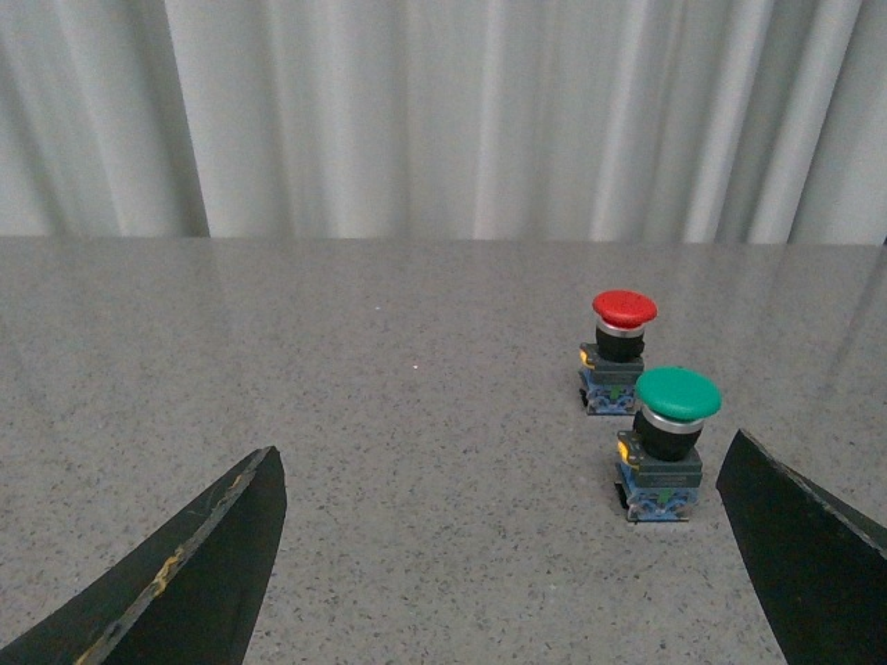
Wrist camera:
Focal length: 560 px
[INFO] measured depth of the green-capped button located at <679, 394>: 25.8 cm
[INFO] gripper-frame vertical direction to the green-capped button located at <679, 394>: down
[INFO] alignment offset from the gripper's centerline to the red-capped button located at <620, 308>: right by 9.9 cm / down by 8.2 cm
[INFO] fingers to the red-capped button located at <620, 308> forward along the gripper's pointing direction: 22.4 cm
